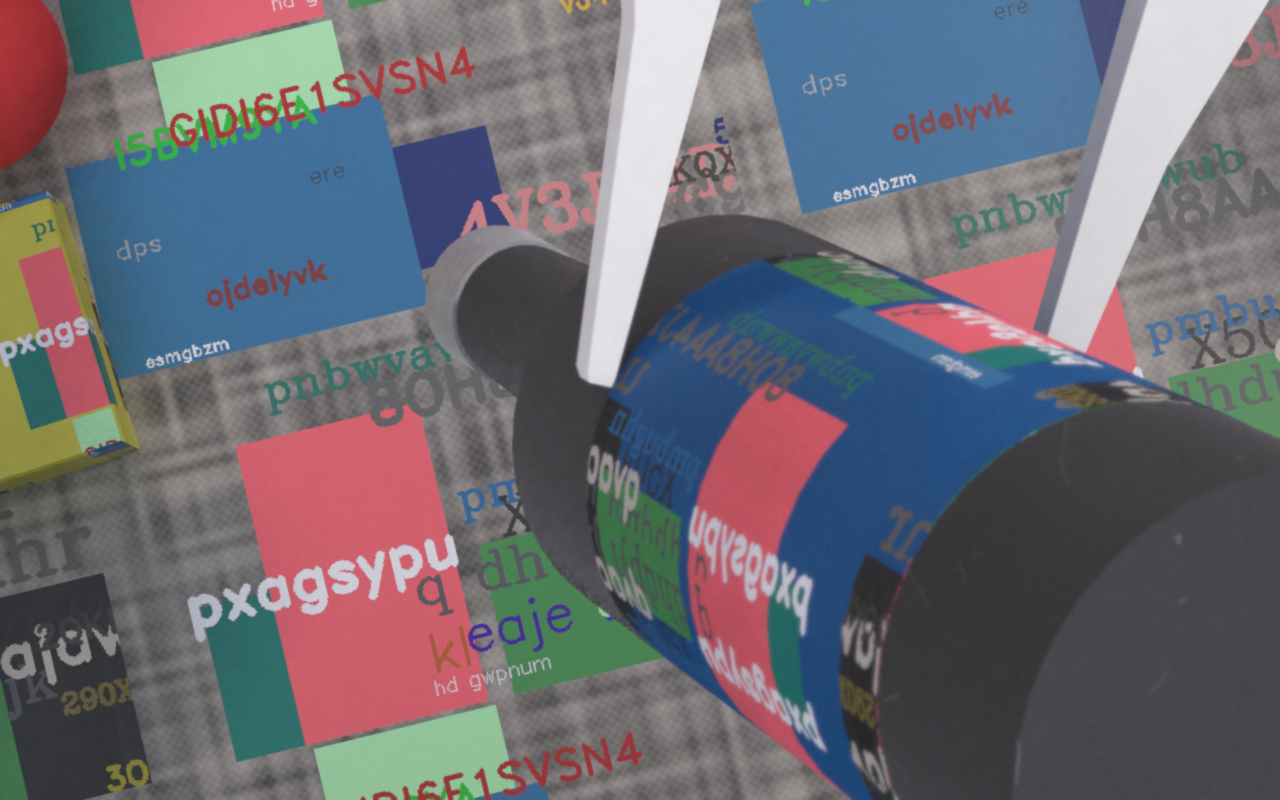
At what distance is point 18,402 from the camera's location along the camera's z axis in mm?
934

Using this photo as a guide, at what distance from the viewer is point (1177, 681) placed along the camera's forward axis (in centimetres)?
46.3

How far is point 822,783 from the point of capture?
3.134 feet

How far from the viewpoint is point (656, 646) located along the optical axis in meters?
0.593

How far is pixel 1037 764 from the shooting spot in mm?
458

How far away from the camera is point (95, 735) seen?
956 millimetres

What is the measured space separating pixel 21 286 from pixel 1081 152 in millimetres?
284

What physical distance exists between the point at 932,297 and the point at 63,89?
1.404 feet

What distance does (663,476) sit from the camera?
0.564 meters

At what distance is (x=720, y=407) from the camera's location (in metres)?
0.556

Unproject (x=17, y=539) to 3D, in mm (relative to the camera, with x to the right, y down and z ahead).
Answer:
(-166, 37, 960)

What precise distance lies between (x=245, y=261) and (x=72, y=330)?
0.055m

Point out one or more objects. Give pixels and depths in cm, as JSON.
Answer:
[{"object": "bottle", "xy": [893, 518], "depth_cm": 50.0}]

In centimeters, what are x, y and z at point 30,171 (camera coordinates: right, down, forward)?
(-16.4, -6.1, 96.8)

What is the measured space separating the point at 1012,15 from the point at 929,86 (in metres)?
0.030

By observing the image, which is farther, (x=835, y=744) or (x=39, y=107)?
(x=39, y=107)

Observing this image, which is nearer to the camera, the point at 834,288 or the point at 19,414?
the point at 834,288

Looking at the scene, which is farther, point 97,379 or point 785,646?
point 97,379
